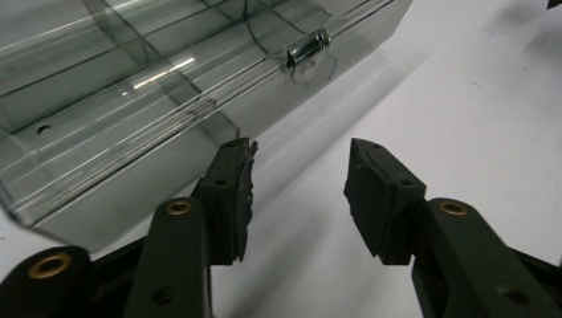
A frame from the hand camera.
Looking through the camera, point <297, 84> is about 12 cm away.
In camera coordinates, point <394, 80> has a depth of 17 cm.
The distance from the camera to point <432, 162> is 14 cm.
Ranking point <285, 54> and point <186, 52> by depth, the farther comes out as point <186, 52>.
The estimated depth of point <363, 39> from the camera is 14 cm.
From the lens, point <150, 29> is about 16 cm away.
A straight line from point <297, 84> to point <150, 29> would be 10 cm long.
